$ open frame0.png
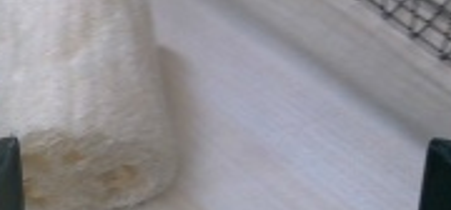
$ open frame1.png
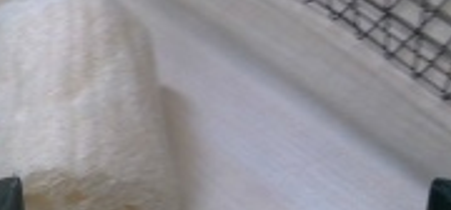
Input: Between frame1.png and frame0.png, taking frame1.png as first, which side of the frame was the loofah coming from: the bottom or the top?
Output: the bottom
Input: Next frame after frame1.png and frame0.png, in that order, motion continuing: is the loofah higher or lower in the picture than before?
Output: higher
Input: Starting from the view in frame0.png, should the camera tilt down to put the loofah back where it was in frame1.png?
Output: no
